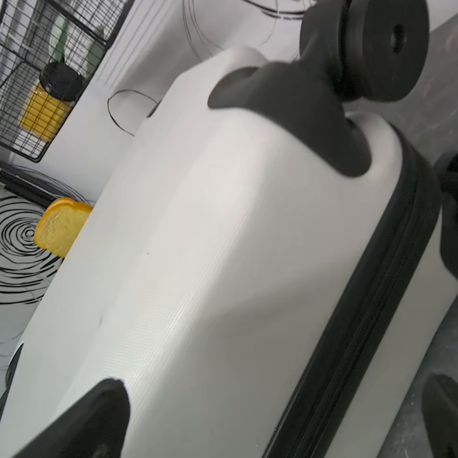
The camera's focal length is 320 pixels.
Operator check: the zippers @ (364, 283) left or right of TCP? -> right
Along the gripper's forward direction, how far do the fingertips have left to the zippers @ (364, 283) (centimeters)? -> 6.9
